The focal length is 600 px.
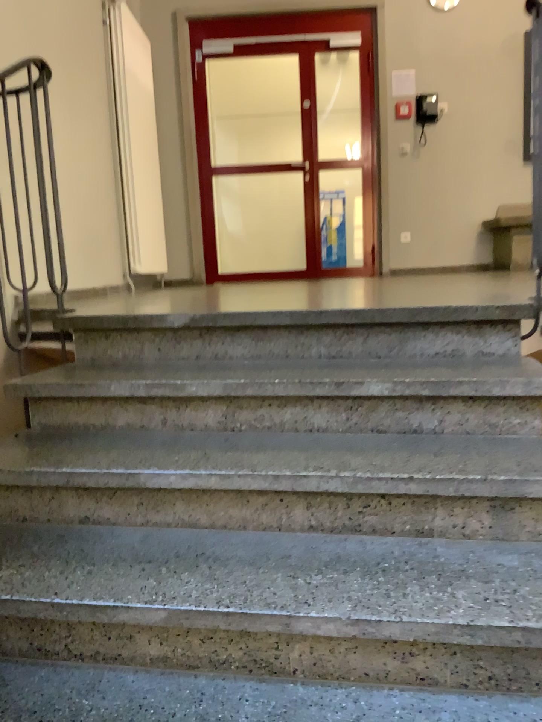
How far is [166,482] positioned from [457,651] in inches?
29.8

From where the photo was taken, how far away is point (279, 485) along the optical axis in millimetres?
1445

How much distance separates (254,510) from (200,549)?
17cm

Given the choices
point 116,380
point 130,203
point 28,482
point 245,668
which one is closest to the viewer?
point 245,668

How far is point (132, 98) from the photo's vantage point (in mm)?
4531

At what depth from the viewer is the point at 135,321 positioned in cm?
221

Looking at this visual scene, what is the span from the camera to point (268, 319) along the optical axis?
2.13 meters

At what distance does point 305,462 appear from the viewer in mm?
1532

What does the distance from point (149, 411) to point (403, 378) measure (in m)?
0.78

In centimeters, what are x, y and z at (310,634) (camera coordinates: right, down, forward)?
(8, 55, 118)

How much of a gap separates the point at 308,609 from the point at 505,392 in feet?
2.61

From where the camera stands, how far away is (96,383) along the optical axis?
187 centimetres

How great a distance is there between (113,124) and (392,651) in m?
4.11

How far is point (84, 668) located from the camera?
1.27 metres

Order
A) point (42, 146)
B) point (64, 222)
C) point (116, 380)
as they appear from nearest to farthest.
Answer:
point (116, 380)
point (42, 146)
point (64, 222)

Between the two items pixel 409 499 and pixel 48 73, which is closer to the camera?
pixel 409 499

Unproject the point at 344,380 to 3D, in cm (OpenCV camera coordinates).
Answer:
(21, 8, 169)

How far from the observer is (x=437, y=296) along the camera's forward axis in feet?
7.39

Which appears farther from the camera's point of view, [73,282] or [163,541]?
[73,282]

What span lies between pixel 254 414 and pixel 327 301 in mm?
944

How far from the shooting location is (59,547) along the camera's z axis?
1455 mm

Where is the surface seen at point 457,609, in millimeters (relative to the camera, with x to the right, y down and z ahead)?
(354, 484, 1143)

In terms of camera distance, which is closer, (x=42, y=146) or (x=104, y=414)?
(x=104, y=414)
